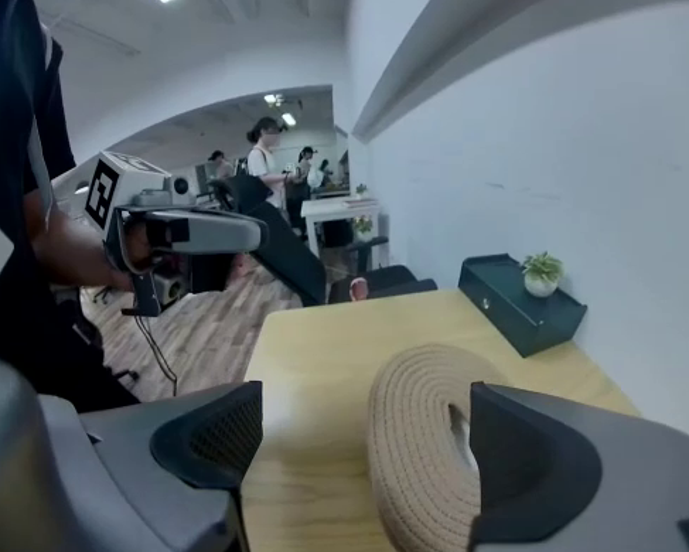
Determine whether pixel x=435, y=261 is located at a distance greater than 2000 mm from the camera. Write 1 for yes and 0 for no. 0
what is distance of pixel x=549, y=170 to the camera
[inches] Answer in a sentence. Pixel x=549, y=170 appears at a camera distance of 11.3 in.
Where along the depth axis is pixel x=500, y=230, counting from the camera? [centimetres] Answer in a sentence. The camera is separated from pixel x=500, y=230 by 47.0 cm.
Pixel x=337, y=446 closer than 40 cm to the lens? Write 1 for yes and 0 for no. 1
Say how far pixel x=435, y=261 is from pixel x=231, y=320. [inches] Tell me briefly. Straight-line distance, pixel x=435, y=261 to pixel x=231, y=320: 61.1 in.
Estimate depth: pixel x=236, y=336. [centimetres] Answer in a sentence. Pixel x=236, y=336 appears at a camera distance of 145.7 cm.
